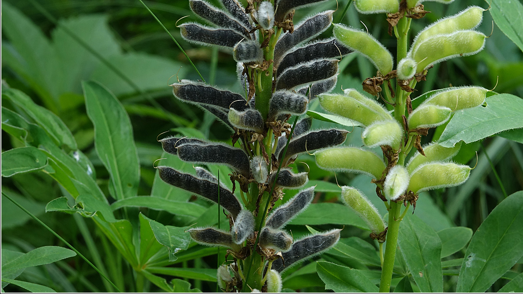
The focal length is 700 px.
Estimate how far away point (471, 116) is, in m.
0.30
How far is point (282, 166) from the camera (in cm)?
30.0
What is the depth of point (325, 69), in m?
0.29
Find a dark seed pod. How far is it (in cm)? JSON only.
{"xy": [201, 188], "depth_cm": 30.0}
